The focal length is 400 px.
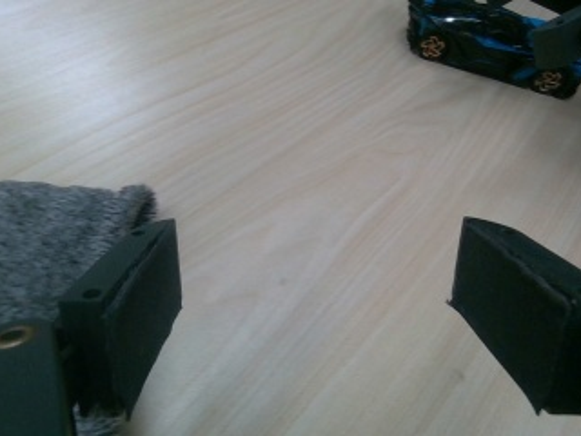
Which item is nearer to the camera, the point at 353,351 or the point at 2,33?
the point at 353,351

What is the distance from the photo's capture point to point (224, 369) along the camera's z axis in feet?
0.519

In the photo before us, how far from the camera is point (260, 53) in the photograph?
286 mm

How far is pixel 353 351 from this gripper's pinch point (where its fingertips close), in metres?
0.078

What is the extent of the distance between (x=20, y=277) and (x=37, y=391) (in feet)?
0.367

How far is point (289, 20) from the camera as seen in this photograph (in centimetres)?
31.8

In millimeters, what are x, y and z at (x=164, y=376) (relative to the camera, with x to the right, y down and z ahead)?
(-50, 62, 153)

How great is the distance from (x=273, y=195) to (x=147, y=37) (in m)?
0.163

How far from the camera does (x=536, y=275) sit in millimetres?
71

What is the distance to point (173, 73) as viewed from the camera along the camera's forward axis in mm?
260

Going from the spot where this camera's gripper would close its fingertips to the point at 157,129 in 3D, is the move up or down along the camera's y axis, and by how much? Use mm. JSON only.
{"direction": "up", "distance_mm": 59}

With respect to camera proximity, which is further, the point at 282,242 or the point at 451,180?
the point at 451,180

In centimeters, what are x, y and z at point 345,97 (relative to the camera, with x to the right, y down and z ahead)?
(3.8, -8.3, 27.1)

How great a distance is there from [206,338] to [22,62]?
0.712 ft

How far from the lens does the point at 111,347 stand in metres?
0.067

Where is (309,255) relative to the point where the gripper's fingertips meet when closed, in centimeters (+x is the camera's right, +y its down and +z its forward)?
(0.3, 1.1, 8.1)

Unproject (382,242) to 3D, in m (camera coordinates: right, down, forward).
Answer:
(0.047, 0.013, 0.205)

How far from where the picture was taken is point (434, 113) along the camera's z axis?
27.5 centimetres

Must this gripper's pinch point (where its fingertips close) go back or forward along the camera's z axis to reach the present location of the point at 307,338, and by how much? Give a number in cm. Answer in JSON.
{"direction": "forward", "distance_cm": 5.7}

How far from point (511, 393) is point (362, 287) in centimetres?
7.6

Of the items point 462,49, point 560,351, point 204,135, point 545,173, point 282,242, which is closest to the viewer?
point 560,351

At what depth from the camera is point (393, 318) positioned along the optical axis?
0.597 feet

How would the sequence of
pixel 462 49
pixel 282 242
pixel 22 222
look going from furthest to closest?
pixel 462 49 → pixel 282 242 → pixel 22 222

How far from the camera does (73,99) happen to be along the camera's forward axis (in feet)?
0.762

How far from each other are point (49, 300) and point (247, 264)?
0.082m

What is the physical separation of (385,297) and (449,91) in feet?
0.600

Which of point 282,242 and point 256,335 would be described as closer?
point 256,335
